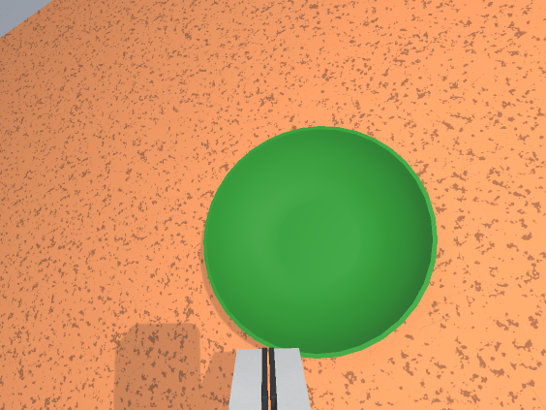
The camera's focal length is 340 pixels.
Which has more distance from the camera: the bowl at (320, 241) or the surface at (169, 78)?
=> The surface at (169, 78).
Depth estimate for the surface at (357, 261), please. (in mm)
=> Approximately 283 millimeters.
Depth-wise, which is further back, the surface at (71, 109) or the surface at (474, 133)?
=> The surface at (71, 109).
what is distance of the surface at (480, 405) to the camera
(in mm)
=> Approximately 237 millimeters.
